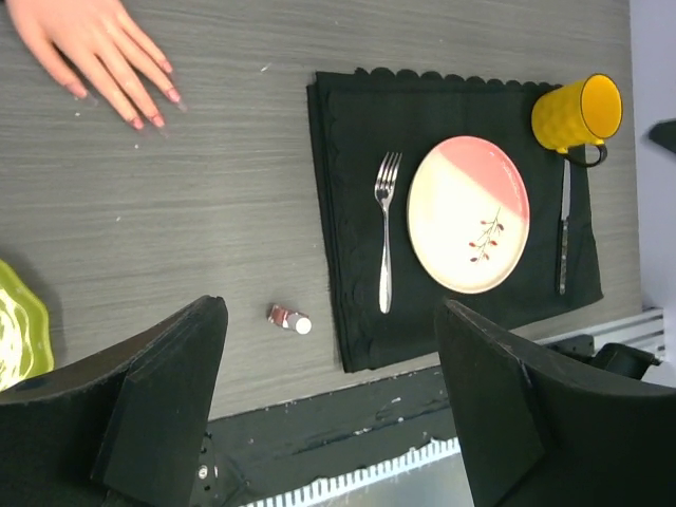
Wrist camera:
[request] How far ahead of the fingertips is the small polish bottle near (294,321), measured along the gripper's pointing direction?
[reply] ~13.2 centimeters
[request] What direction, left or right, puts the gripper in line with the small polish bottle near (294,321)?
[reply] left
